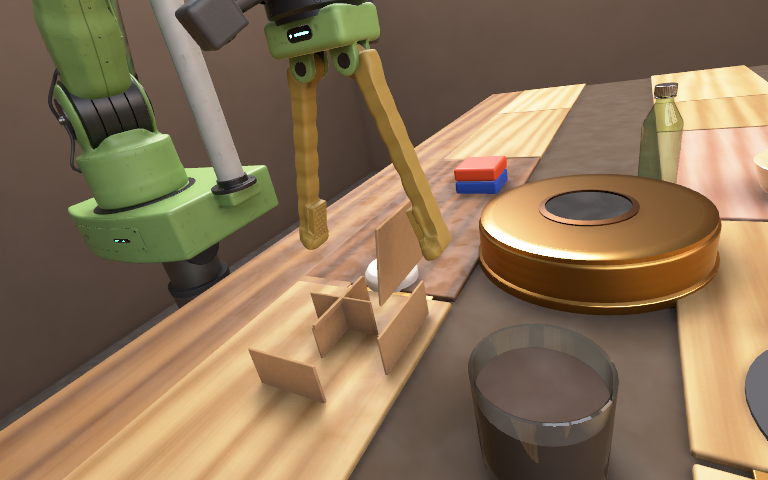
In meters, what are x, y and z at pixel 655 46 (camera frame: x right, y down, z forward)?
(1.604, -1.143, 2.434)

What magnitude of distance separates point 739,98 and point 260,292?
3.978ft

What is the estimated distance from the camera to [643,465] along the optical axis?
0.277m

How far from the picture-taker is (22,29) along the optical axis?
158.1 cm

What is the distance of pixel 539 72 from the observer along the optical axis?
2.786 m

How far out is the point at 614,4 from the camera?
243.5cm

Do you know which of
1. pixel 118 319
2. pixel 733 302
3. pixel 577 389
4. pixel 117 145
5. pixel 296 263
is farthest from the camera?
pixel 118 319

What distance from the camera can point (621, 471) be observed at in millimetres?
276

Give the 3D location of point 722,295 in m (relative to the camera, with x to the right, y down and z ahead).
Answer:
(0.329, 0.054, 0.400)

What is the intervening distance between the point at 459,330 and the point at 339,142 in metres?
3.074

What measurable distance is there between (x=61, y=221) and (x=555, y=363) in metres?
2.066

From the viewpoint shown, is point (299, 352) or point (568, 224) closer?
point (299, 352)

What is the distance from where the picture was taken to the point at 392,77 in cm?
330.0

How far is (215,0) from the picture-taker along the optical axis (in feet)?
0.652

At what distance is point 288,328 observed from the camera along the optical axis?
1.588 ft

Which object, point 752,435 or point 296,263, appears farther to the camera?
point 296,263

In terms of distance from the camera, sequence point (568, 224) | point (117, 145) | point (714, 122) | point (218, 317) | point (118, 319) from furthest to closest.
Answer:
point (118, 319)
point (714, 122)
point (117, 145)
point (218, 317)
point (568, 224)

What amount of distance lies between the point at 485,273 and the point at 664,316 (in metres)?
0.191

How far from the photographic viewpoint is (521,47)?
9.084 ft

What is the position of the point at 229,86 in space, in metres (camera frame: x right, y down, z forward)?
(-0.902, -0.896, 2.405)

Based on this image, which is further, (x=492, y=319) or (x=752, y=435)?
(x=492, y=319)

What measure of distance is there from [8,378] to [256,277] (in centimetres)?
168.8

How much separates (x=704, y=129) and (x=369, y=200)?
2.344ft
